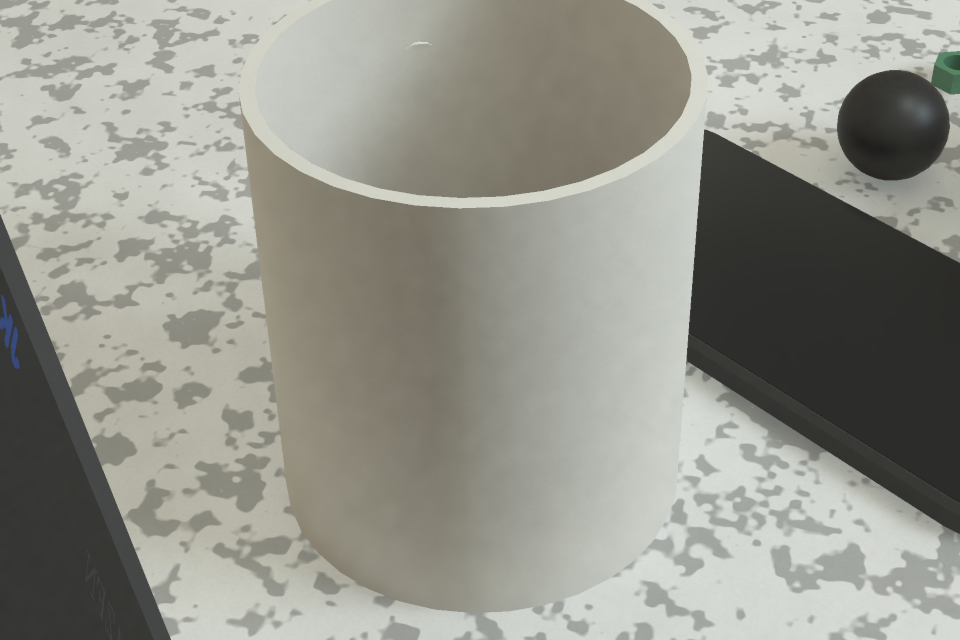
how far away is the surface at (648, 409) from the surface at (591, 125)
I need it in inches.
2.6 in

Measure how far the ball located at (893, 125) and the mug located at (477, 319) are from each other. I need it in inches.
7.4 in

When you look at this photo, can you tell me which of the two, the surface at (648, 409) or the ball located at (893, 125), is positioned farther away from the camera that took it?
The ball located at (893, 125)

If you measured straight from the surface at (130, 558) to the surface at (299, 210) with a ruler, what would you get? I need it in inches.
2.8 in

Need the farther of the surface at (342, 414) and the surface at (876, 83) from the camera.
The surface at (876, 83)

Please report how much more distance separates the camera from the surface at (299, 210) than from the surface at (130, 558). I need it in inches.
1.6 in

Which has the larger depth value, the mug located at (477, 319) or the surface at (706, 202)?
The surface at (706, 202)

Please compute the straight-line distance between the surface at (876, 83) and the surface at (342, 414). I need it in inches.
7.8 in

